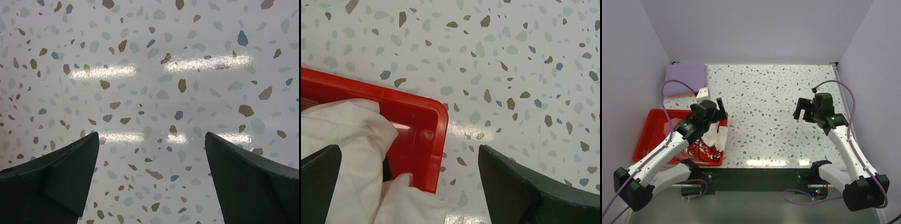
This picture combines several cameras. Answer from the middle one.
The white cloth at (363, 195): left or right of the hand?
left
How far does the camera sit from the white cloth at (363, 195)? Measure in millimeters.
around 239 millimetres
